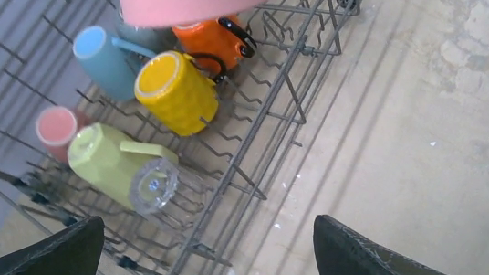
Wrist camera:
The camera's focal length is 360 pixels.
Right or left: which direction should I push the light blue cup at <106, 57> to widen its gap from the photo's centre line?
left

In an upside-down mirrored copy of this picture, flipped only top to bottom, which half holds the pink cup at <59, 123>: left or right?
left

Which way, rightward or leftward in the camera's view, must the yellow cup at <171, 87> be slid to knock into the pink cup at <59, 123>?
leftward

